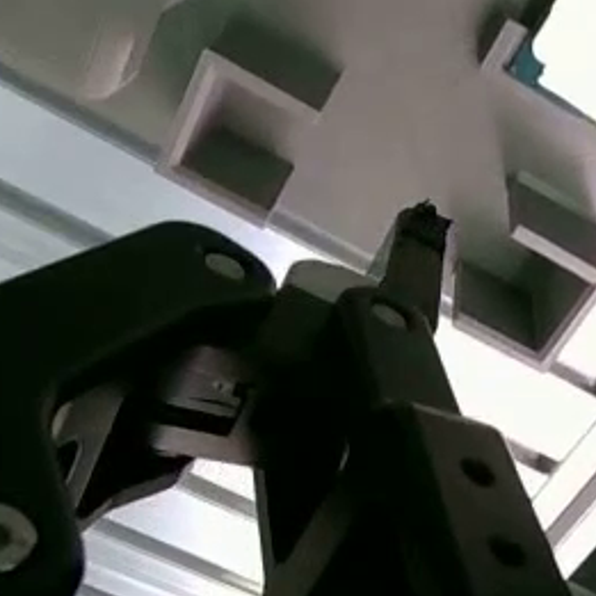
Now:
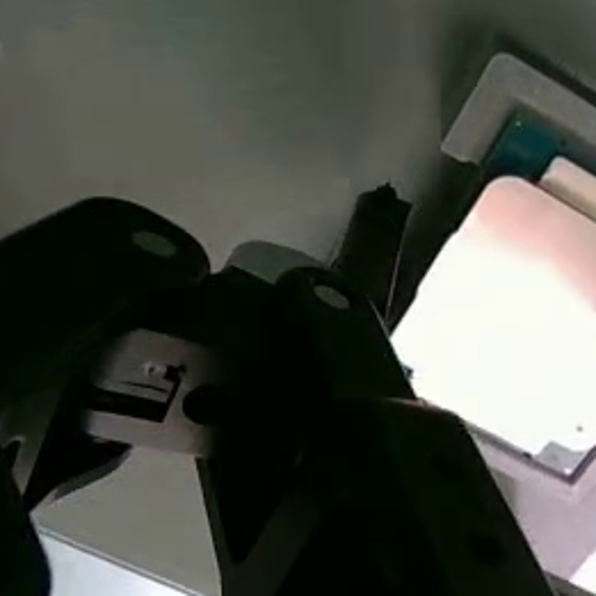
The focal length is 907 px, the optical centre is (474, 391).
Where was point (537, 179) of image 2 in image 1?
out of view
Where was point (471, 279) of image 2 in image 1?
out of view
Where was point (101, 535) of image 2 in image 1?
[315, 221]
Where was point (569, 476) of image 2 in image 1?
out of view
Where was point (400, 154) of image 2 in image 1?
out of view
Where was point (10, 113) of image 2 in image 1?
out of view
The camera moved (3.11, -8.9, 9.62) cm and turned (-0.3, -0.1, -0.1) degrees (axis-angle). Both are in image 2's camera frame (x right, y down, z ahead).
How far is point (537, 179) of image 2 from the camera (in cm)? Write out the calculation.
In image 1: out of view, so can't triangulate
Depth by eye ≈ 14.1 cm
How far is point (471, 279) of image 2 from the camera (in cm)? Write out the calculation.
In image 1: out of view, so can't triangulate
Depth by eye ≈ 14.6 cm
